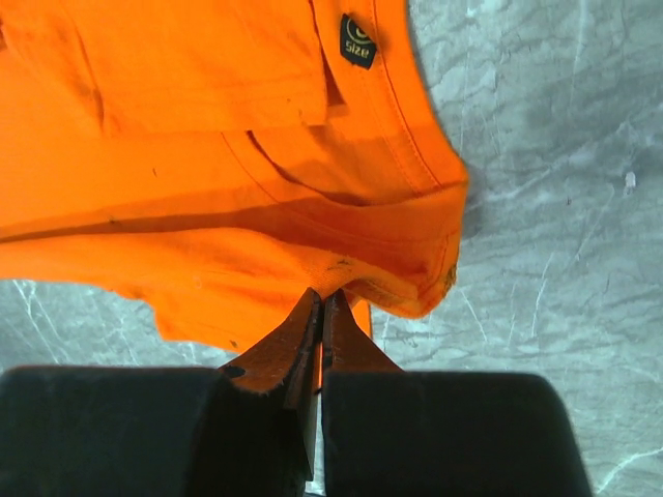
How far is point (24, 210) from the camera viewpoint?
0.30 m

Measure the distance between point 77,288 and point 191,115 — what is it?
23.3 centimetres

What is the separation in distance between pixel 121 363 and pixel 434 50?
38.9cm

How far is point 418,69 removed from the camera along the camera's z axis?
158 mm

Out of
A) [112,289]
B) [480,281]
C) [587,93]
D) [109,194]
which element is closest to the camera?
[587,93]

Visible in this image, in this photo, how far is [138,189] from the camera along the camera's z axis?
250 mm

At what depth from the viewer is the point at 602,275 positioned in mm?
174

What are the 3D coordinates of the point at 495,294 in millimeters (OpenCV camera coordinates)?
(76, 24, 198)

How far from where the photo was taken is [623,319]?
0.18m

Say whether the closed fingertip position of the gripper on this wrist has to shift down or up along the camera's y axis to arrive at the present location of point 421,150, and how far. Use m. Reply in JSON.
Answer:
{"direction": "up", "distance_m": 0.059}

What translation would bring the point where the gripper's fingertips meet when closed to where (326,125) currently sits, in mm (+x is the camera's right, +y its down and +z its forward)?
(0, -72, 32)

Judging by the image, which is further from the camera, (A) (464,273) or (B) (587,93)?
(A) (464,273)

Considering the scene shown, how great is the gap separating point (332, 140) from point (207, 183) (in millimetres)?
83

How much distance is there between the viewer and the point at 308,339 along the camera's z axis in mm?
96

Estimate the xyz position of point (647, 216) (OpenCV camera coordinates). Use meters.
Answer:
(0.119, -0.011, 0.155)

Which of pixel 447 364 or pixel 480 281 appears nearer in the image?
pixel 480 281

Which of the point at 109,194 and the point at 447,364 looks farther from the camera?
the point at 109,194

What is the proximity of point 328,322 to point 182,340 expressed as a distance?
244mm

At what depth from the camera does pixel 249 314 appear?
0.26 meters

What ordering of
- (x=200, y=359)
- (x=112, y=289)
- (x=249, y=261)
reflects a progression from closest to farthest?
1. (x=249, y=261)
2. (x=112, y=289)
3. (x=200, y=359)

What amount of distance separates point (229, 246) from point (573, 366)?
0.19 m

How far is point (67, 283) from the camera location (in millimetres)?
345

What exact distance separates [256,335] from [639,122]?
23.6 centimetres

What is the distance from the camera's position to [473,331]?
0.704 ft

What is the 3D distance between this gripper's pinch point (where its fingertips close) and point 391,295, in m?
0.04

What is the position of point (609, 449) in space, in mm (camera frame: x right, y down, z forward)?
(149, 113, 223)

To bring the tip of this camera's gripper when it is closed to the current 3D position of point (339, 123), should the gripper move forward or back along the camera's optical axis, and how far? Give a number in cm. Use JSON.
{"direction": "forward", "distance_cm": 3.0}
